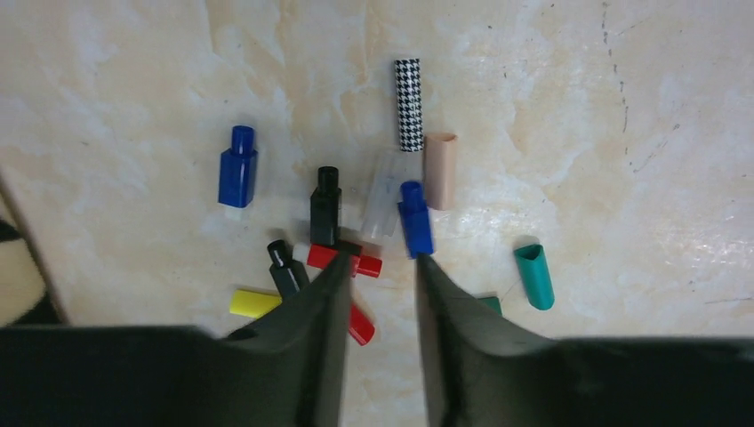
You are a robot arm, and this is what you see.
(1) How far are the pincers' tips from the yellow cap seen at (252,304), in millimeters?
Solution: 86 mm.
